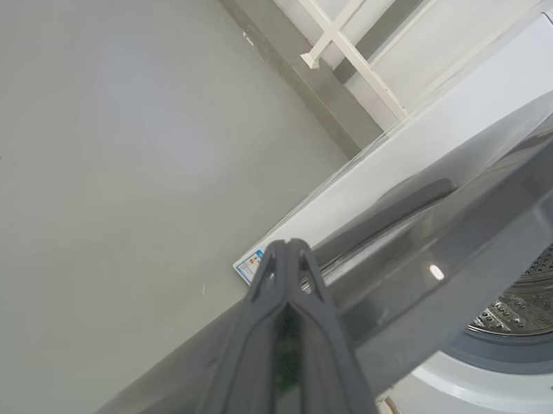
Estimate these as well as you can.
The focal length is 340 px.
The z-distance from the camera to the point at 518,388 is 523 millimetres.
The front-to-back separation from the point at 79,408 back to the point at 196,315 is 207 millimetres.
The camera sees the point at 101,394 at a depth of 582 millimetres.
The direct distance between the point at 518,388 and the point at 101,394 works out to 712 millimetres.
